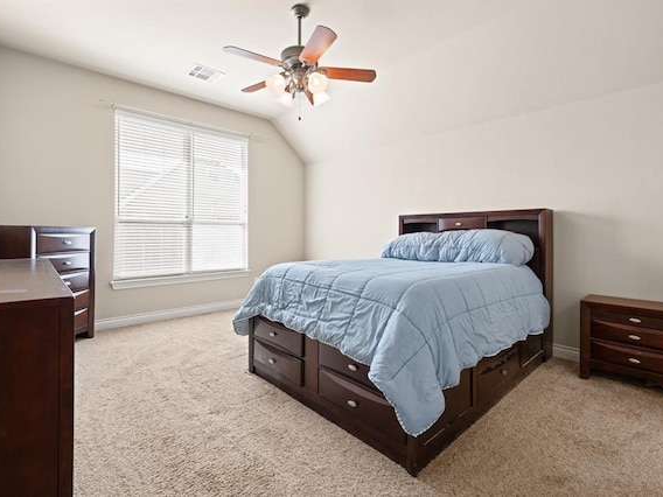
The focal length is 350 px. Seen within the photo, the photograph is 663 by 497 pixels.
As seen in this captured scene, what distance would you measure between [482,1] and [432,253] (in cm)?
195

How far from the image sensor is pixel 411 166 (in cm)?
421

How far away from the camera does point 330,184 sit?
207 inches

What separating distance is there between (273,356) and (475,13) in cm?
293

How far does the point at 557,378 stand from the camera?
2.64 m

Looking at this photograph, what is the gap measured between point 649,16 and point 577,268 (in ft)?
6.06

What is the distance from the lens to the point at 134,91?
390 centimetres

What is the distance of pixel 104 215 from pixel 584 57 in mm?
4673

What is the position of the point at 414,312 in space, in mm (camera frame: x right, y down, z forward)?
(384, 295, 1612)

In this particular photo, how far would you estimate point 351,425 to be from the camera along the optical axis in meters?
1.86

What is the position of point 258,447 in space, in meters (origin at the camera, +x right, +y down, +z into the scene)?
(-0.37, 1.01, 1.74)

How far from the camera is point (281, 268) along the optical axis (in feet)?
7.99

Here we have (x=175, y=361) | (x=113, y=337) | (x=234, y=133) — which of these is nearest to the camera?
(x=175, y=361)

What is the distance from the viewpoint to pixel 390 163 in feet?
14.6

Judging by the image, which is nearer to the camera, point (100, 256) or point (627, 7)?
point (627, 7)

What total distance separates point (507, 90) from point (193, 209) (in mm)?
3714

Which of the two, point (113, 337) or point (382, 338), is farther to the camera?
point (113, 337)

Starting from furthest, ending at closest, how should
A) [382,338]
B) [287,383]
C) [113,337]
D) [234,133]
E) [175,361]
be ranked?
[234,133], [113,337], [175,361], [287,383], [382,338]

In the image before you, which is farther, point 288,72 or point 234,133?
point 234,133

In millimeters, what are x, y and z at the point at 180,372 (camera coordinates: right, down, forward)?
(-1165, 956, 2636)

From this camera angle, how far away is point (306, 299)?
2.13 metres

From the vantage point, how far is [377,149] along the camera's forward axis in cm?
458

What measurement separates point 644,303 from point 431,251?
1534 mm
